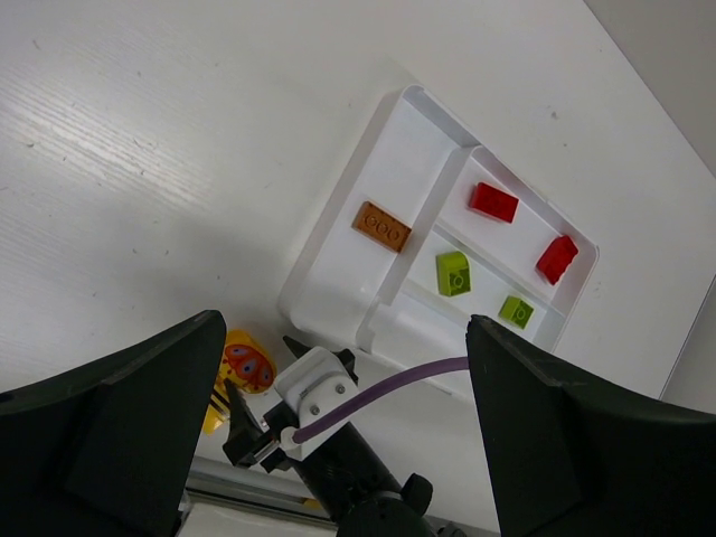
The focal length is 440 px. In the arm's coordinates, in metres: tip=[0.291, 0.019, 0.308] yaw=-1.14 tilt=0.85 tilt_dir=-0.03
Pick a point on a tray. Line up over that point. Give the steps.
Tray: at (345, 271)
Spot straight below the gripper: (209, 249)
Offset right in the picture ≈ 0.139 m
Offset up in the picture ≈ -0.028 m
Picture right, in the arm's axes = (cos(yaw), sin(yaw)) = (cos(-1.14), sin(-1.14)) = (0.418, -0.909)
Picture up, in the arm's axes = (-sin(yaw), cos(yaw)) = (0.909, 0.418)
Move = offset right × picture right + offset up × picture up = 0.139 × (0.418, -0.909) + (-0.028) × (0.909, 0.418) = (0.033, -0.138) m
New position = tip + move = (0.291, 0.019) + (0.033, -0.138) = (0.324, -0.119) m
Distance to move = √(0.033² + (-0.138)²) = 0.142 m
Lined up to begin with (within 0.02 m)? 0.142 ≥ 0.02, so no
